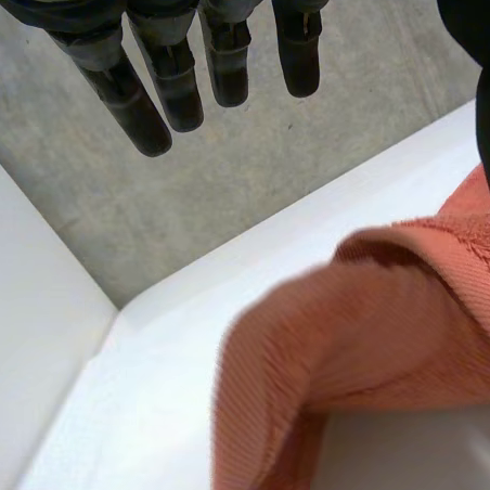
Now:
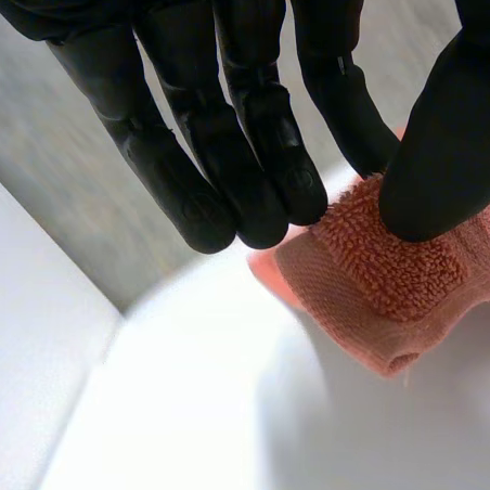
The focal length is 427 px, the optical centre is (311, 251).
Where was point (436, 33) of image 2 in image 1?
[434, 57]
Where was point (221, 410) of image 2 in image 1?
[203, 403]
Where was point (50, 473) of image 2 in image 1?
[41, 454]
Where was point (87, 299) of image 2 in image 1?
[86, 294]
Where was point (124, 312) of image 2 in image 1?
[121, 309]
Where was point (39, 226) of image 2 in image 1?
[45, 221]
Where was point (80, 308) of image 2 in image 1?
[79, 302]
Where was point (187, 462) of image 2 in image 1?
[167, 449]
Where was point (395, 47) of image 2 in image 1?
[394, 69]
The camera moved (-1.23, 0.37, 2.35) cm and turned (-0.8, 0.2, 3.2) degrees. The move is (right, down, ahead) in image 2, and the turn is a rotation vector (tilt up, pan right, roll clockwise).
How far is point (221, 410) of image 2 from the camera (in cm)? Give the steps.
In image 1: (203, 403)
Lens distortion: small
Corrected for the turn = (203, 403) rotated by (0.8, -0.2, -3.2) degrees = (210, 402)
Disparity in x = 210 - 221 = -11 px
Pixels from centre = 210 - 311 = -101 px
Depth = (focal length * move right - pixels from centre * move ahead) / disparity = (427 * (-1.23) - (-101) * 2.35) / (-11) = (-525.21 - (-237.35)) / (-11) = -287.86 / (-11) = 26.2 cm
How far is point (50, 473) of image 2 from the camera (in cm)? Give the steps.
In image 1: (41, 454)
Lens distortion: small
Corrected for the turn = (41, 454) rotated by (0.8, -0.2, -3.2) degrees = (52, 462)
Disparity in y = 462 - 473 = -11 px
Pixels from centre = 462 - 251 = 211 px
Depth = (focal length * move down - pixels from centre * move ahead) / disparity = (427 * 0.37 - 211 * 2.35) / (-11) = (157.99 - 495.85) / (-11) = -337.86 / (-11) = 30.7 cm
